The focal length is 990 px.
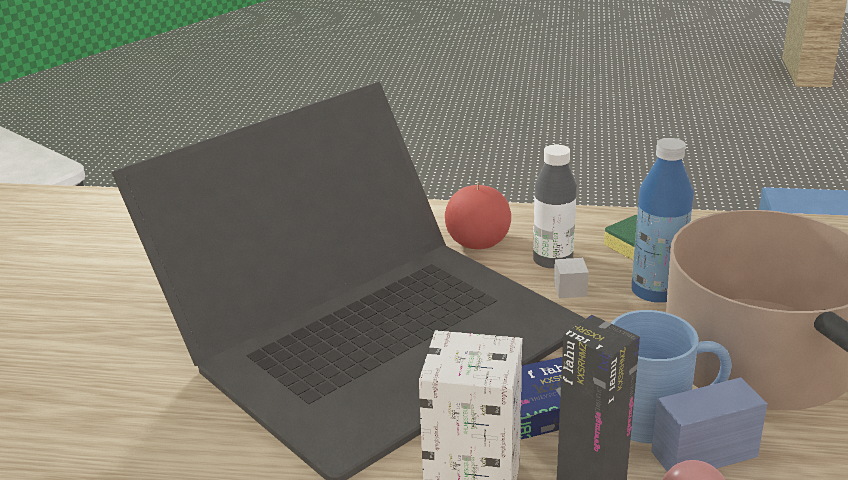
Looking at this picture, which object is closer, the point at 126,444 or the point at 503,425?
the point at 503,425

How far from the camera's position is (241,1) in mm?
4543

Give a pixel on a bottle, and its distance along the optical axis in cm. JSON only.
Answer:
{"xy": [554, 208], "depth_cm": 116.0}

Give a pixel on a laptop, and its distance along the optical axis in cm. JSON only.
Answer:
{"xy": [319, 276], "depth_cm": 113.1}

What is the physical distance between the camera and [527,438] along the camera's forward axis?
93.7cm

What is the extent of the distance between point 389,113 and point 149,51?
10.179 feet

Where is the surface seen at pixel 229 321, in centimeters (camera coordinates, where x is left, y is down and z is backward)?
(20.8, 8.7, -106.2)

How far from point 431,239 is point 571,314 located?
0.715 feet

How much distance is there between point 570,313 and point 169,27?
3.58 meters

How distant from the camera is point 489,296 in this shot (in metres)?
1.13

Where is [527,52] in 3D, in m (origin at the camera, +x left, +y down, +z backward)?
(-0.407, -0.737, -3.905)

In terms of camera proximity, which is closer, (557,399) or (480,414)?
(480,414)

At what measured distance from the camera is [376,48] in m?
4.00

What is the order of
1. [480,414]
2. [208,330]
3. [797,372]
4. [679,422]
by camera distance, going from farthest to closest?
[208,330] > [797,372] > [679,422] > [480,414]

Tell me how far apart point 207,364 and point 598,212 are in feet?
1.85

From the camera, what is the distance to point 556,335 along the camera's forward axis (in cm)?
106.0

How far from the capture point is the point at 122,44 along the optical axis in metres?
4.14

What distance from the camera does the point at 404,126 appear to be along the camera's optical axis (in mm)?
3305

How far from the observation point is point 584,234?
1271 mm
